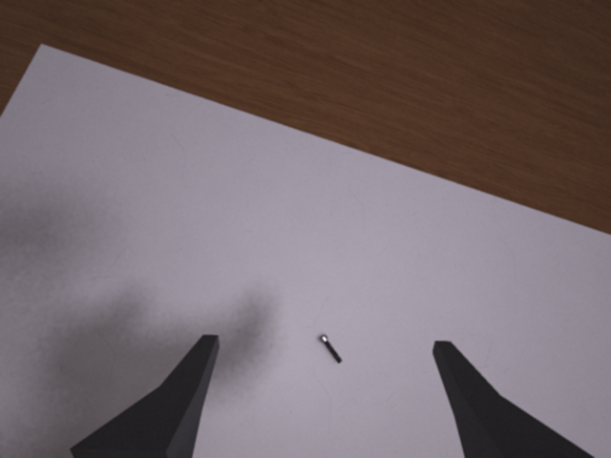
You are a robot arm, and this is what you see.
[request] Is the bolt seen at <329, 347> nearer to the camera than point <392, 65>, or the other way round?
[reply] the bolt seen at <329, 347>
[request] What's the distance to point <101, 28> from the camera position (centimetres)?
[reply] 116.9 centimetres
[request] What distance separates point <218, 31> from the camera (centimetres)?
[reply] 127.4 centimetres
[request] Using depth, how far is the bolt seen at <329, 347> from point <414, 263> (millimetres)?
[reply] 146 millimetres
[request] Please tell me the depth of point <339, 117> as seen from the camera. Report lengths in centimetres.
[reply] 131.0 centimetres
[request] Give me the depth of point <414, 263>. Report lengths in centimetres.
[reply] 43.1 centimetres
